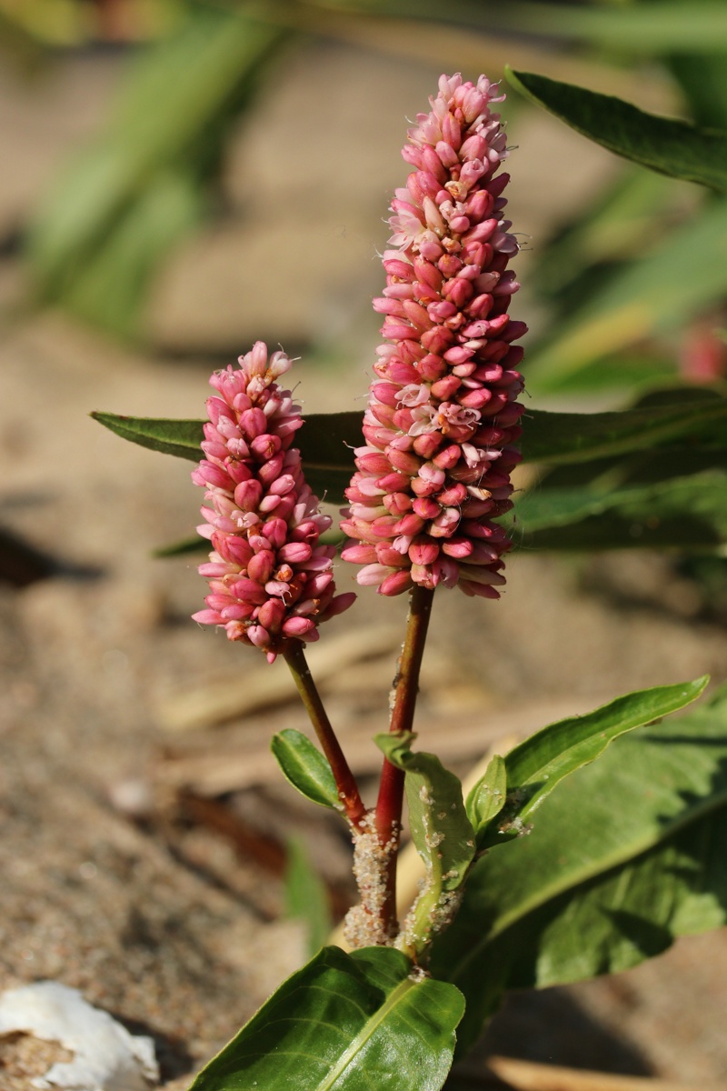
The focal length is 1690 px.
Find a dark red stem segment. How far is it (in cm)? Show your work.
Location: (403, 722)
Edge pixels: (386, 928), (419, 588)
Size in the image = √((419 - 386)² + (928 - 588)²) = 342 px
Real size ≈ 2.4 cm
Distance from the camera = focal length × real size / size in the image = 1690 × 2.4 / 342 = 11.9 cm
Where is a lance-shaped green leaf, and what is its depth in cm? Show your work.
Location: (575, 749)
Edge pixels: (477, 836), (706, 675)
Size in the image = √((706 - 477)² + (836 - 675)²) = 280 px
Real size ≈ 2.0 cm
Distance from the camera = focal length × real size / size in the image = 1690 × 2.0 / 280 = 12.1 cm
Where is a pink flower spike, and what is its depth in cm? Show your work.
Location: (442, 361)
Edge pixels: (424, 584), (468, 82)
Size in the image = √((468 - 424)² + (584 - 82)²) = 504 px
Real size ≈ 3.3 cm
Distance from the camera = focal length × real size / size in the image = 1690 × 3.3 / 504 = 11.1 cm
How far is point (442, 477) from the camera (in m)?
0.11
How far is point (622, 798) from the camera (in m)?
0.15
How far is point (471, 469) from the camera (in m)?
0.11
